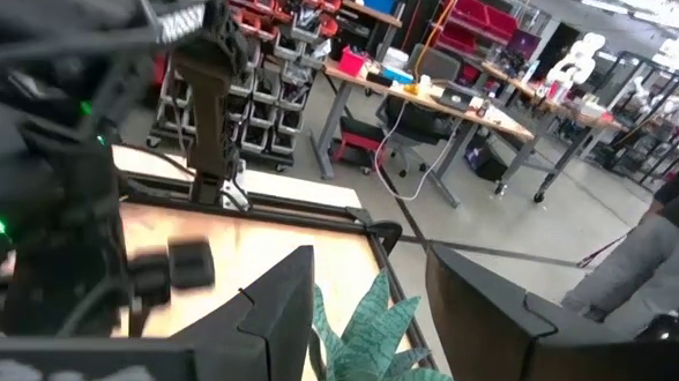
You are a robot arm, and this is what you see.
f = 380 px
depth order the surface at [379, 286] vs the surface at [215, 254] - farther: surface at [215, 254]
depth reading for the surface at [668, 66] (m): 4.62
the surface at [106, 298] or the surface at [509, 185] farther away: surface at [509, 185]
shallower of the surface at [374, 98] and the surface at [628, 150]: surface at [374, 98]
d(the surface at [215, 254], the surface at [106, 298]) (m): 0.44
